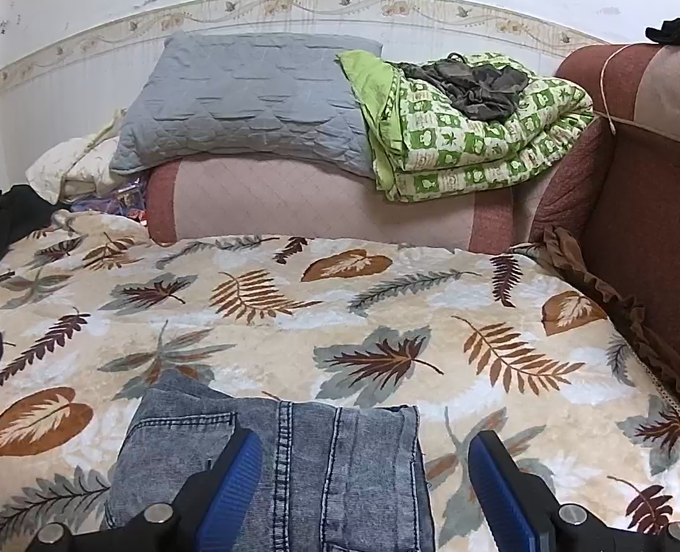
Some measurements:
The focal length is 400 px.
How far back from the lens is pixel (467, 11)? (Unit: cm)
84.3 cm
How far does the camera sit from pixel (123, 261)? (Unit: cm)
71.3 cm
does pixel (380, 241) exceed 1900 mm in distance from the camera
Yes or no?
no
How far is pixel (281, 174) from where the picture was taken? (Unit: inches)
31.0 in
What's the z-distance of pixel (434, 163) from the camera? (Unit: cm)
65.6 cm
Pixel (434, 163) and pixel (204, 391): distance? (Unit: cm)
52.2 cm
